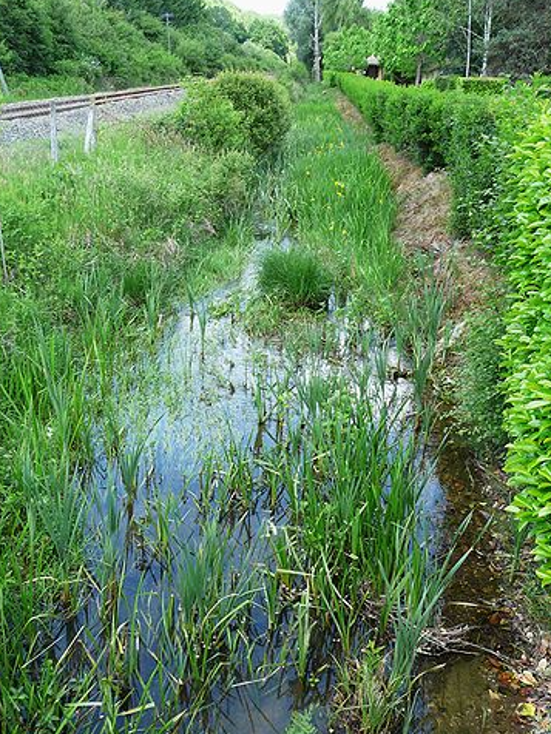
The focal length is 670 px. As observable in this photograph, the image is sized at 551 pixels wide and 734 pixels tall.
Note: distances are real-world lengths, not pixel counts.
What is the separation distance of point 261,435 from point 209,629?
188 cm

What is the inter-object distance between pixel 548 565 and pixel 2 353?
358 cm

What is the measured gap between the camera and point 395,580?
260 centimetres

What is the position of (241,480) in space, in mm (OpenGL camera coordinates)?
(-187, -625, -3672)

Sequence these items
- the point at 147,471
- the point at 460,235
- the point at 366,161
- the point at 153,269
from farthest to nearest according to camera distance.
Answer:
the point at 366,161 → the point at 460,235 → the point at 153,269 → the point at 147,471

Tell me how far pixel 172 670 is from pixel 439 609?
1.18 metres

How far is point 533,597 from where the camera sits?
2894 millimetres

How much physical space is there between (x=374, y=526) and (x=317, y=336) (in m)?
2.24

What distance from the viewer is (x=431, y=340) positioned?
4.55 meters

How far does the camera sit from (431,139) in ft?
34.0

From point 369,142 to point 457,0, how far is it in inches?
875

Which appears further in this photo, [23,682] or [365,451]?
[365,451]

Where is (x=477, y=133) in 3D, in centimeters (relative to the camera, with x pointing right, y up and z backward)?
(194, 225, -666)

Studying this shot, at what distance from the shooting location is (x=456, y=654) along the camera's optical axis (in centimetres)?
277

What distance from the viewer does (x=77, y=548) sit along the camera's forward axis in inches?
112

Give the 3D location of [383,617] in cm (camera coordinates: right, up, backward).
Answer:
(43, -99, -264)

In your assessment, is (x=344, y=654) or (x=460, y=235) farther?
(x=460, y=235)

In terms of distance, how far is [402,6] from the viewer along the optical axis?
99.7ft

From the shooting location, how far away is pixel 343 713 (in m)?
2.47

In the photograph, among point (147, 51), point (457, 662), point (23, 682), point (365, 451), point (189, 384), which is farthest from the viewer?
point (147, 51)

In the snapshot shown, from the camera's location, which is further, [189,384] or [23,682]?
[189,384]

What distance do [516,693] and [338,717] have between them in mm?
698

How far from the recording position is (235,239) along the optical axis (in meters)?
8.77
